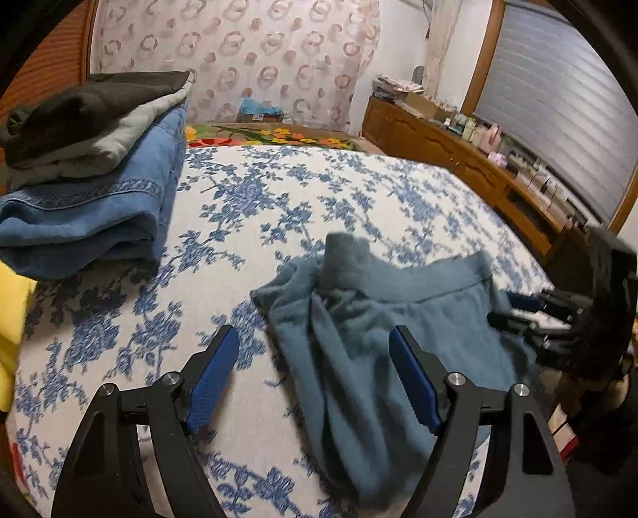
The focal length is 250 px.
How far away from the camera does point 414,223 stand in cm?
26.5

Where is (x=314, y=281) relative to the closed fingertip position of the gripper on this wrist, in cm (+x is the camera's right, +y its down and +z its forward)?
(0.1, -2.8, 1.1)

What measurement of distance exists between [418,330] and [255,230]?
0.148 meters

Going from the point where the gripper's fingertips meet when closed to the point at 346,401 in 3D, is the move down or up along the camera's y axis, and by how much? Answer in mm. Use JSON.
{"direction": "down", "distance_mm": 29}

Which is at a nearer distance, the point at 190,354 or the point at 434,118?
the point at 190,354

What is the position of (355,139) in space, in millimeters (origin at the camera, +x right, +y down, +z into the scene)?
(262, -775, 1325)

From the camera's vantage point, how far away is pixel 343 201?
261 millimetres

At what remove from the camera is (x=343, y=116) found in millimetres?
1816

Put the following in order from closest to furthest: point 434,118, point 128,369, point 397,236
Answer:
1. point 128,369
2. point 397,236
3. point 434,118

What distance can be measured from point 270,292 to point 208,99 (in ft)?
6.309

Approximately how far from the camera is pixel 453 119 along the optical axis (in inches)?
53.95

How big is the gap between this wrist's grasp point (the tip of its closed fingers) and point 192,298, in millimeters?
81

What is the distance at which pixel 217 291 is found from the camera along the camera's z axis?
0.156 metres

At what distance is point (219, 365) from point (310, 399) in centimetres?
4.7

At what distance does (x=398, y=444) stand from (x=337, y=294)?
8.6 centimetres

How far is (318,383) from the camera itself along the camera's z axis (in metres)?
0.113

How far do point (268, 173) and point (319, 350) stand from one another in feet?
0.717

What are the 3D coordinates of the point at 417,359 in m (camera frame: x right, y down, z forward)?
(0.041, 0.035, 0.085)

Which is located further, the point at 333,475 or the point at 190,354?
the point at 190,354

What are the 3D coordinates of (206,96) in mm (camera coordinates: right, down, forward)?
(-776, -1264, 1367)

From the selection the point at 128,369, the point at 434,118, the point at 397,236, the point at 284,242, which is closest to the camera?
the point at 128,369

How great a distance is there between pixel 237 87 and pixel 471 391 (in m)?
2.020

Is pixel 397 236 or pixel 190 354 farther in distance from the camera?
pixel 397 236

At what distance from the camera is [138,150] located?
0.400 feet

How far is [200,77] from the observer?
1236 mm

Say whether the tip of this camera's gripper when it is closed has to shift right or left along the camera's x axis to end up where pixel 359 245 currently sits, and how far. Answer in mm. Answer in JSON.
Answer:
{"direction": "right", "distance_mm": 25}

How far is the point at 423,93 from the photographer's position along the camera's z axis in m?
1.486
